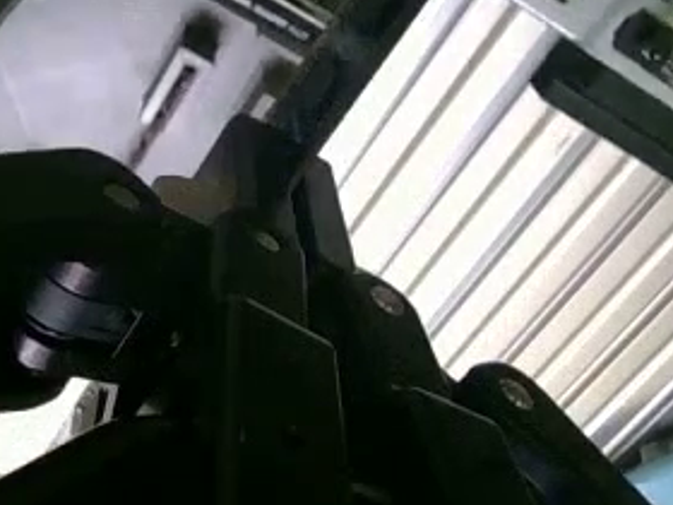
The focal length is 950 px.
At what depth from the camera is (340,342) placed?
0.386 ft

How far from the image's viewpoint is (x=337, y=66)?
0.15m

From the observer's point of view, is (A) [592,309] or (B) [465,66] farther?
(A) [592,309]

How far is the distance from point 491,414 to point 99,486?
5.2 centimetres

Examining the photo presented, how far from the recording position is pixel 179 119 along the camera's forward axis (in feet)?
1.23

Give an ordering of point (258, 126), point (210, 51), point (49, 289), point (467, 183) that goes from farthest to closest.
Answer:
point (467, 183) > point (210, 51) > point (258, 126) > point (49, 289)

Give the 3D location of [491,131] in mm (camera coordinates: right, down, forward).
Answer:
(63, -50, 396)

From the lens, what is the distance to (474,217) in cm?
41.6

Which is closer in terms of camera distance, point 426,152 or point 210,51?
point 210,51

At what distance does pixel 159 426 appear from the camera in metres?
0.09

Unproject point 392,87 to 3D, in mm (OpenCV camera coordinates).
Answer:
(22, -66, 384)

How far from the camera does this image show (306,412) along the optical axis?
0.287 ft

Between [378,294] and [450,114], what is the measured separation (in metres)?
0.27

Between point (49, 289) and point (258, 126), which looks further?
point (258, 126)

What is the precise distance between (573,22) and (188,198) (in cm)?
10.7

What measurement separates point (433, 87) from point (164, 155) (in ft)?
0.37

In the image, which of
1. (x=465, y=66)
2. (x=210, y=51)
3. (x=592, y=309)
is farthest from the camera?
(x=592, y=309)

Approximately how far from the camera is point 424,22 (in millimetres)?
372

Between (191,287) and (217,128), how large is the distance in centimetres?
27.5

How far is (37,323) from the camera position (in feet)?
0.33

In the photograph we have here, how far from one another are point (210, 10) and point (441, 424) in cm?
28.7

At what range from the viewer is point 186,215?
12.3 cm

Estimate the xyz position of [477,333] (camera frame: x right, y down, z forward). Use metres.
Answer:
(0.064, 0.037, 0.449)
